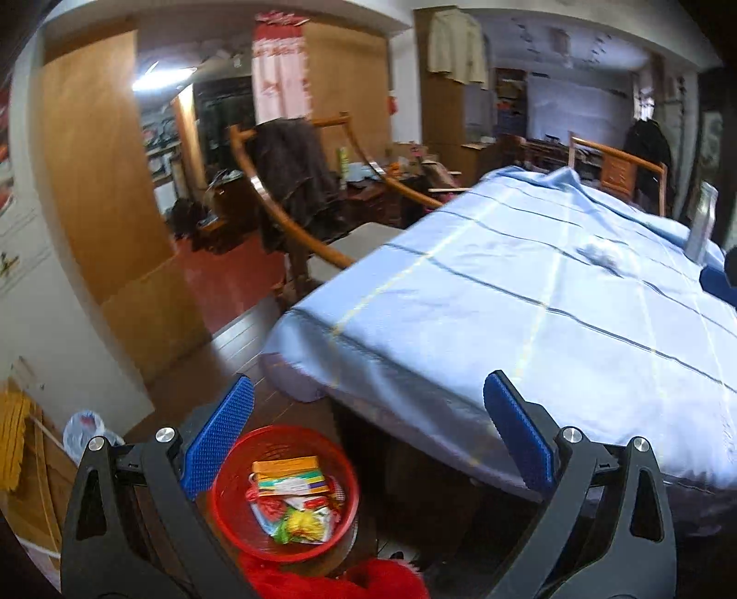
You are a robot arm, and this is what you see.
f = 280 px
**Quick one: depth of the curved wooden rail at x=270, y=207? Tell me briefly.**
Depth: 716 millimetres.

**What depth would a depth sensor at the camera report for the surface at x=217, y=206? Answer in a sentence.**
It's 2873 millimetres away.

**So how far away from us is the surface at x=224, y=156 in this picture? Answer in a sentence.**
It's roughly 3065 millimetres from the lens.

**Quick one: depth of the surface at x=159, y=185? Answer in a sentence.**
The depth is 3383 millimetres.

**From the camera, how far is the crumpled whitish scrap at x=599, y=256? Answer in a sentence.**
That's 332 millimetres.

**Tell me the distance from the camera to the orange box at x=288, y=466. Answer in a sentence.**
I'd say 371 millimetres.

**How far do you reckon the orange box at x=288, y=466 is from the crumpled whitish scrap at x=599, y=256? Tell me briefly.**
approx 582 millimetres

